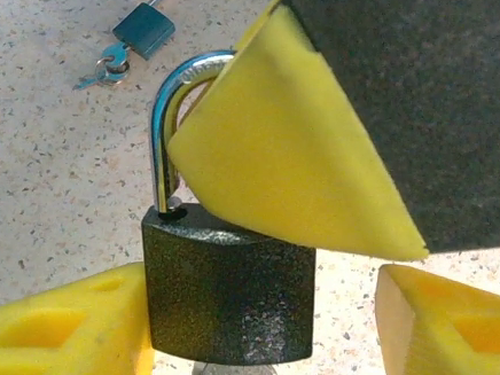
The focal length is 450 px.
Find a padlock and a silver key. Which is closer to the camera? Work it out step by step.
Padlock: pixel (231, 288), depth ≈ 7.9 cm
Silver key: pixel (110, 68), depth ≈ 24.0 cm
Comparison: 7.9 < 24.0
Closer: padlock
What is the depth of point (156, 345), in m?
0.086
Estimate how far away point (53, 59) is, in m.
0.243
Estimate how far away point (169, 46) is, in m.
0.253
